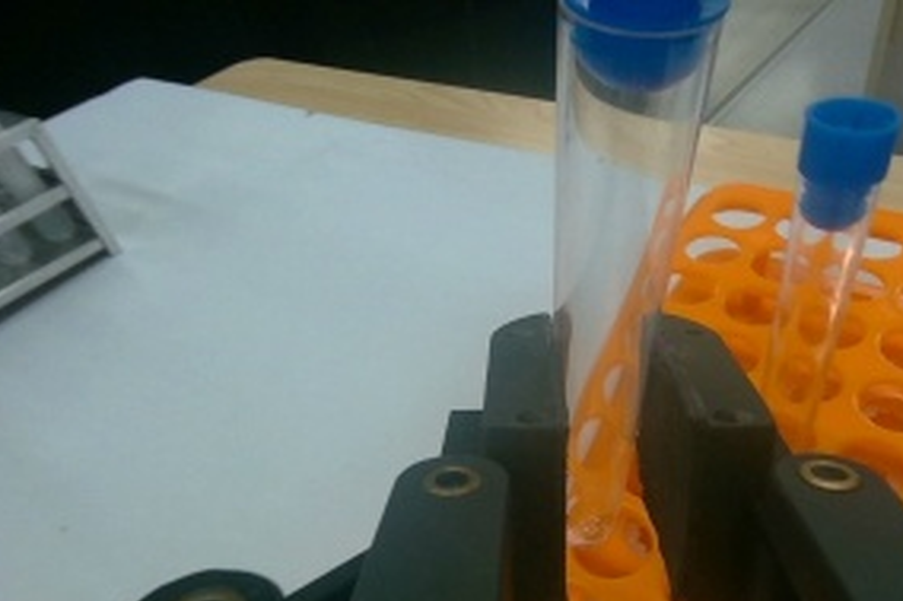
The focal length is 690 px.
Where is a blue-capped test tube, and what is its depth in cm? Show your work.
Pixel: (850, 125)
Edges: (779, 261), (856, 280)
Apparent size = √((856 - 779)² + (280 - 261)²) = 79 px
Actual size ≈ 1.5 cm
Distance = focal length × actual size / apparent size = 690 × 1.5 / 79 = 13.1 cm
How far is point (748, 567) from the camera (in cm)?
8.3
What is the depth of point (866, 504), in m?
0.07
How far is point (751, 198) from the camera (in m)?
0.25
